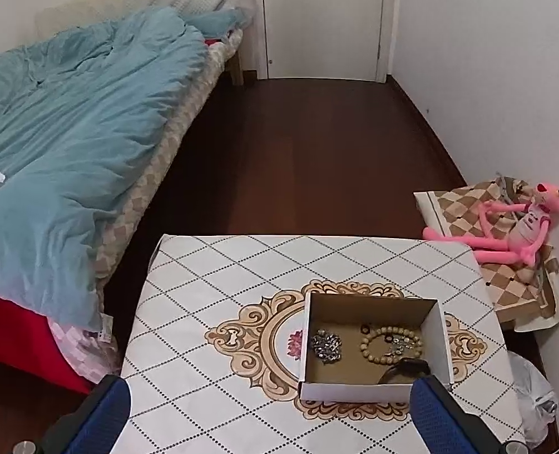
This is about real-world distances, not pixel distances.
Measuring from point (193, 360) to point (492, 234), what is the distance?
90.8 cm

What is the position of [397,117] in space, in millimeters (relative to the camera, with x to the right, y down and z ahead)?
(718, -688, 1933)

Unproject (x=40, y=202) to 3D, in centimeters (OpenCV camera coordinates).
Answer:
(-38.0, -5.4, 45.1)

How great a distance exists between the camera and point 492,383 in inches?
15.04

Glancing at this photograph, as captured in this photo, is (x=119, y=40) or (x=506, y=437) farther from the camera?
(x=119, y=40)

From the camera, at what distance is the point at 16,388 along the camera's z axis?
0.76m

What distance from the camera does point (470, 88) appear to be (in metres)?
1.19

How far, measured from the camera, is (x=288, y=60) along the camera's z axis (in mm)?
2261

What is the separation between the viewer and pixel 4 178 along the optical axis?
0.47 meters

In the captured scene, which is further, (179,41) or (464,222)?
(179,41)

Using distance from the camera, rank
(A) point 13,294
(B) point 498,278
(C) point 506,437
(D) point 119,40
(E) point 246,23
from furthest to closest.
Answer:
1. (E) point 246,23
2. (D) point 119,40
3. (B) point 498,278
4. (A) point 13,294
5. (C) point 506,437

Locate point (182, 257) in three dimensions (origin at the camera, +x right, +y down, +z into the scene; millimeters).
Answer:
(-163, 50, 559)

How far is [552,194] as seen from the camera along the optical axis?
0.69 meters

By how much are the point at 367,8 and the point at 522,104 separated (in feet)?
5.01

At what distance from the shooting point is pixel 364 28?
6.692ft

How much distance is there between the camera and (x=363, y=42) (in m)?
2.12

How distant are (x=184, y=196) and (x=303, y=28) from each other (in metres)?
1.54

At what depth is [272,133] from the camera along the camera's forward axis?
1.74 meters

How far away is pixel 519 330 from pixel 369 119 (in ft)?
4.81

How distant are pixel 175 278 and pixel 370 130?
61.09 inches

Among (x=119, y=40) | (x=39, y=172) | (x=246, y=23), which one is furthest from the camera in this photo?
(x=246, y=23)

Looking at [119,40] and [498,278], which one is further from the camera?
[119,40]

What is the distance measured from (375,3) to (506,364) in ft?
7.56
